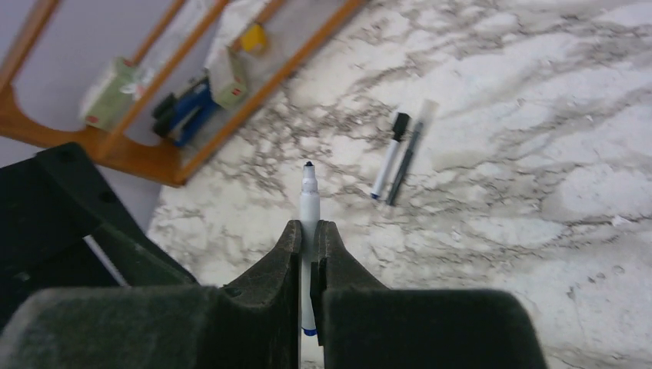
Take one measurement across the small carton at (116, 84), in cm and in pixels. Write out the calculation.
Physical span: about 12.4 cm
Opposite edges: (89, 125), (131, 63)
Span in the image = sqrt((131 - 89)^2 + (125 - 63)^2) = 75 px
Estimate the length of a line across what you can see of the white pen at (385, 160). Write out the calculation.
Physical span: about 10.4 cm
Opposite edges: (372, 197), (404, 113)
Span in the image = sqrt((404 - 372)^2 + (197 - 113)^2) = 90 px
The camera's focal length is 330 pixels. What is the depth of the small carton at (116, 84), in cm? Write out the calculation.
Depth = focal length * physical span / span in the image = 330 * 12.4 / 75 = 54.6 cm
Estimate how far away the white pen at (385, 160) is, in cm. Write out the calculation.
Depth = focal length * physical span / span in the image = 330 * 10.4 / 90 = 38.1 cm
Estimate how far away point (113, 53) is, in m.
0.646
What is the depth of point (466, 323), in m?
0.032
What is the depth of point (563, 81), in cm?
30.4
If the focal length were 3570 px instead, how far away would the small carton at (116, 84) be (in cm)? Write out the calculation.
Depth = focal length * physical span / span in the image = 3570 * 12.4 / 75 = 590.2 cm
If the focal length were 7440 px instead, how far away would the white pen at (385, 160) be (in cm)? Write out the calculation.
Depth = focal length * physical span / span in the image = 7440 * 10.4 / 90 = 859.7 cm
